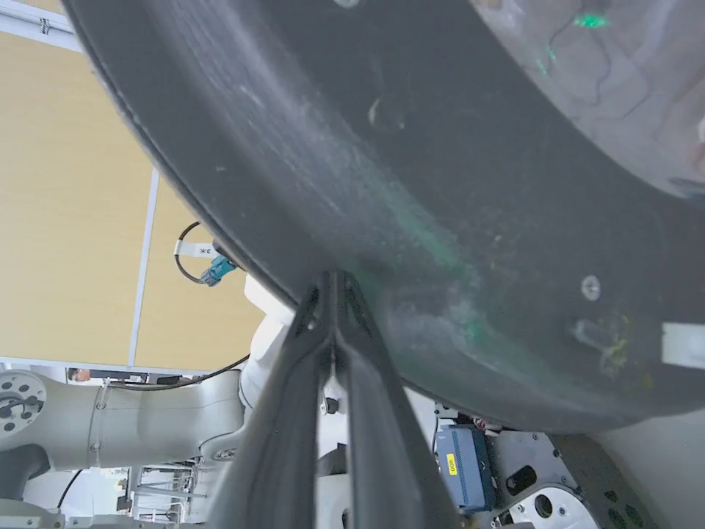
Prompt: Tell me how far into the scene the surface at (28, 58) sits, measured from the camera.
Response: The depth is 79.9 centimetres.

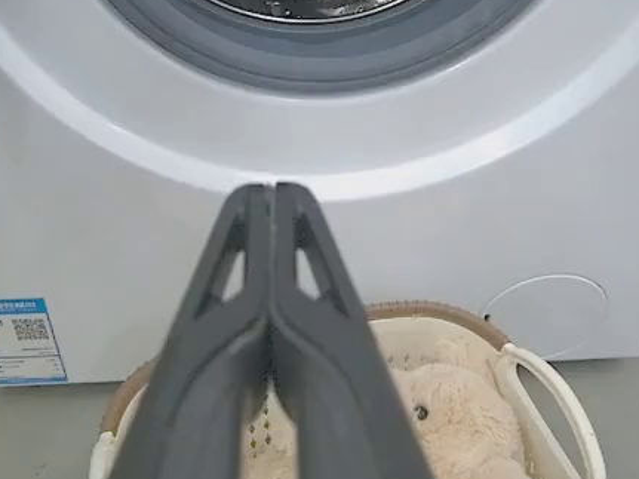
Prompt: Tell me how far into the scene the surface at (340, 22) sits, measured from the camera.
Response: The depth is 49.6 centimetres.

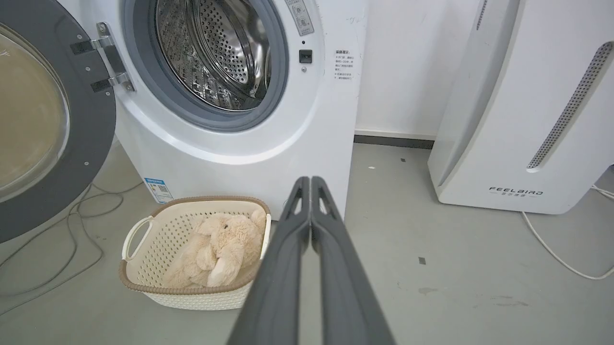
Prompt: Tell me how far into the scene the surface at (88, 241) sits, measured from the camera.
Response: The depth is 70.8 centimetres.

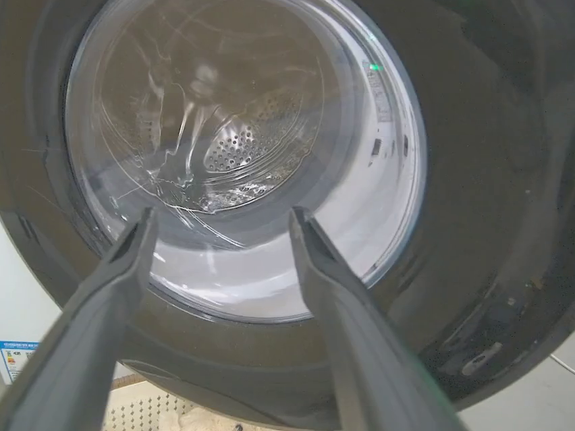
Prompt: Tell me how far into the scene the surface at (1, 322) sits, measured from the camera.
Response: The depth is 40.6 centimetres.

